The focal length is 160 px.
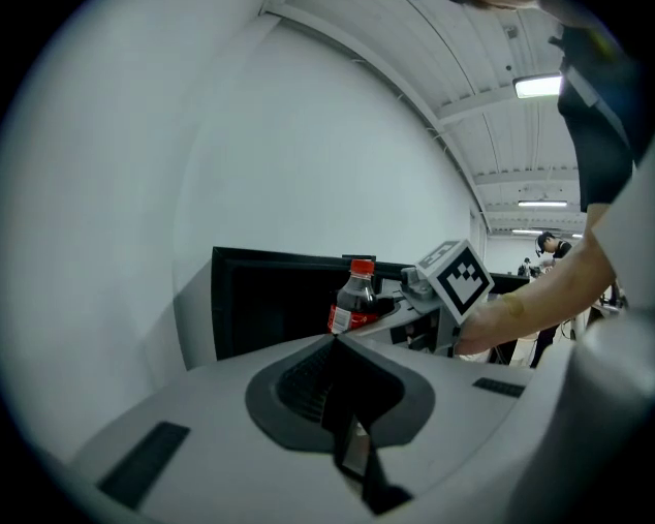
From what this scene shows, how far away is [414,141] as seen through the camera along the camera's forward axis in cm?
121.9

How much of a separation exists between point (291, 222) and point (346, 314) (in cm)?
60.5

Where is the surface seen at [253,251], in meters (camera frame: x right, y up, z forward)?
(-0.142, 0.020, 0.283)

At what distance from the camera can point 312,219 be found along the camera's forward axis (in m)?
0.749

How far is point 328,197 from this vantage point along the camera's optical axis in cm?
78.1

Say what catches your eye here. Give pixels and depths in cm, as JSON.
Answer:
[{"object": "bottle", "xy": [354, 302], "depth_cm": 17.7}]

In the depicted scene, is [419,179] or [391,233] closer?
[391,233]

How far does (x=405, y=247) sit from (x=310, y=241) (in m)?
0.851

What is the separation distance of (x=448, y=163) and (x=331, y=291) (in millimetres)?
2751

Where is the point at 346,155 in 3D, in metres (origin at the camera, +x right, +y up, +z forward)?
(0.112, 0.633, 0.815)

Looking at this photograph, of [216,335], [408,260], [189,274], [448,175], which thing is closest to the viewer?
[216,335]

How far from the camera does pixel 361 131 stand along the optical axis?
0.855m

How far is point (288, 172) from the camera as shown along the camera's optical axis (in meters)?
0.657

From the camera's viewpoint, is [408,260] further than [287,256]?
Yes

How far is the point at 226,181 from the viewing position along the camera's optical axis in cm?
52.7

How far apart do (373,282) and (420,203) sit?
1.336 metres

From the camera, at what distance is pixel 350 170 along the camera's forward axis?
0.840 meters

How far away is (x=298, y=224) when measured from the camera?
714 mm
